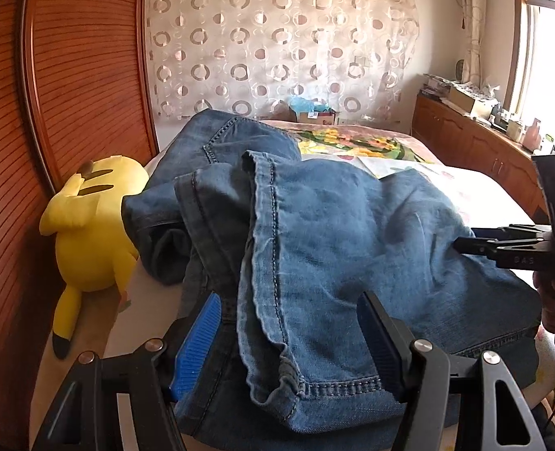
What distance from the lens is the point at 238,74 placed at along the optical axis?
1722 mm

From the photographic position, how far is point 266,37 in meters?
1.543

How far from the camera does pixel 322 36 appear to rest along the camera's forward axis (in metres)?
1.552

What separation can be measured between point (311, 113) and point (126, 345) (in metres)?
1.915

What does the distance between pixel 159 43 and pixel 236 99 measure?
846 mm

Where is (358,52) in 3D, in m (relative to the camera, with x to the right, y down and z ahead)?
(0.637, -1.413, 1.616)

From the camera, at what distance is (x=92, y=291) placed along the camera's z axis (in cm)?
41.4

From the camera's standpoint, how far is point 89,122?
0.606m

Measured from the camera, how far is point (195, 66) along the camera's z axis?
163.9cm

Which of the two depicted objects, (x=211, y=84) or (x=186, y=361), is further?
(x=211, y=84)

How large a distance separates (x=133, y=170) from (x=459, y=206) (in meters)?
0.723

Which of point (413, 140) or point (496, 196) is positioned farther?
point (413, 140)

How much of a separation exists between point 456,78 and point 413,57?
17.79 inches

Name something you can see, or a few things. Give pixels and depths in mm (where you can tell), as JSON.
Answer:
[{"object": "wooden headboard", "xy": [82, 61]}, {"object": "yellow plush toy", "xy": [91, 224], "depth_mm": 365}, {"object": "jeans", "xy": [335, 246]}]

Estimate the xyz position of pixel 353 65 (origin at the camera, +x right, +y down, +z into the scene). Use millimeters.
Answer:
(602, -1319, 1692)

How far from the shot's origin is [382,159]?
44.3cm

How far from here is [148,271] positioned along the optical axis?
22.2 cm

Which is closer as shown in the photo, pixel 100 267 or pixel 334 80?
pixel 100 267
